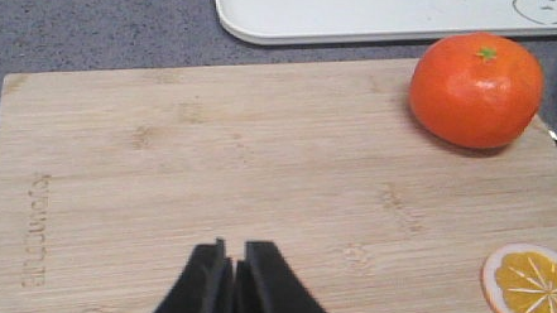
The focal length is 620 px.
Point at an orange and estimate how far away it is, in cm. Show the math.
Location: (476, 83)
Opposite edges: (457, 144), (494, 35)
Size in pixels = √((494 - 457)² + (144 - 35)²) = 115 px
Real size ≈ 6.5 cm
Depth = focal length × real size / size in pixels = 620 × 6.5 / 115 = 35.0 cm
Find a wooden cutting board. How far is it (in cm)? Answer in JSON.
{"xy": [125, 167], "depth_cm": 33.3}
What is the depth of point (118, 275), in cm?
28.6
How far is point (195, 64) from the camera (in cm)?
42.7
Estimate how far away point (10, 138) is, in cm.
34.0
